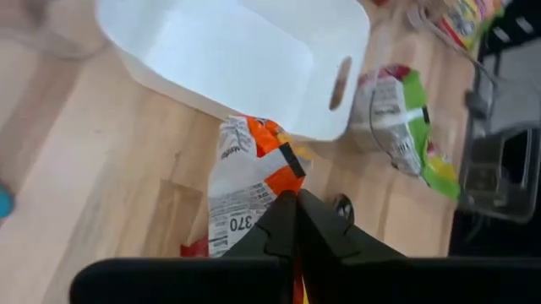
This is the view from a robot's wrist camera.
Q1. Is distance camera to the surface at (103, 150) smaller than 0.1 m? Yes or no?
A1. No

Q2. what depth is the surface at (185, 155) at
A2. 0.252 m

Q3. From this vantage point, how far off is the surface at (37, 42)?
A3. 0.212 m

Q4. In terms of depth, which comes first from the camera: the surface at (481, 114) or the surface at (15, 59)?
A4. The surface at (15, 59)

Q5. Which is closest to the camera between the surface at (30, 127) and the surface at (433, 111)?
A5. The surface at (30, 127)

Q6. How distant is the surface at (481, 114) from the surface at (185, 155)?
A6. 0.470 m

